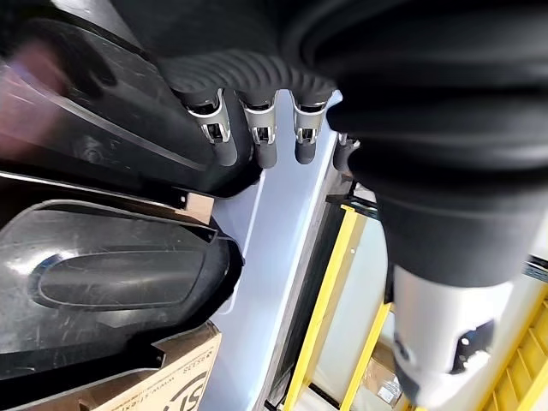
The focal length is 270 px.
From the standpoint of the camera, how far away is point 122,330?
269 mm

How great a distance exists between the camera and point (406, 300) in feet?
0.221

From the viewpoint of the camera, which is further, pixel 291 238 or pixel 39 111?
pixel 291 238

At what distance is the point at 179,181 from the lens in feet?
0.902

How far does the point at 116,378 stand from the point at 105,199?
17.4 centimetres

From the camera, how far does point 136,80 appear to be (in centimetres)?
21.7

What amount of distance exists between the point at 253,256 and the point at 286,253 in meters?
0.051

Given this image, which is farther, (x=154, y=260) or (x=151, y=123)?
(x=154, y=260)

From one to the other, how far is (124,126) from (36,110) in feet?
0.185

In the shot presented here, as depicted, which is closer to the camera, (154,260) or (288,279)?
(154,260)

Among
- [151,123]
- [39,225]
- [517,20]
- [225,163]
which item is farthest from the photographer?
[151,123]

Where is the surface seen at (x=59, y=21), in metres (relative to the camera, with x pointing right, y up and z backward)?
(-0.140, 0.127, -0.169)

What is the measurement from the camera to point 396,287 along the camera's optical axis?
0.069m

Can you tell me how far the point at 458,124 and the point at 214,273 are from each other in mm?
359

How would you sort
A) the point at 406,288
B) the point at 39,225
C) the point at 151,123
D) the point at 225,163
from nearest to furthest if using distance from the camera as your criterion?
the point at 406,288
the point at 225,163
the point at 39,225
the point at 151,123

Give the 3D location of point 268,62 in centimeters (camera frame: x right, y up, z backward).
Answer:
(-0.3, 4.5, -7.6)

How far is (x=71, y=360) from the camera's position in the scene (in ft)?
0.754

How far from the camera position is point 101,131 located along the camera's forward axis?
207 millimetres

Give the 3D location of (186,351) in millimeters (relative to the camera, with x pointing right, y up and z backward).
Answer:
(-106, -148, -305)

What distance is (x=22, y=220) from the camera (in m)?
0.183

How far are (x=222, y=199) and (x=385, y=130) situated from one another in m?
0.268

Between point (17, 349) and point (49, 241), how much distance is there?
0.085 m

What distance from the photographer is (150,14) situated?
0.065 meters
